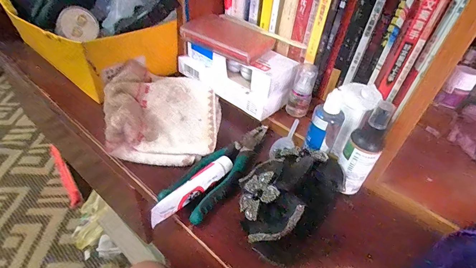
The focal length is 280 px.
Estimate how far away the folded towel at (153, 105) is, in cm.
42.7
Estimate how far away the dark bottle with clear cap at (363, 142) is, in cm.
33.0
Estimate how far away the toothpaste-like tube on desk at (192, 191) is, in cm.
33.9
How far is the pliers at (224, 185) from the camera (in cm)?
38.3
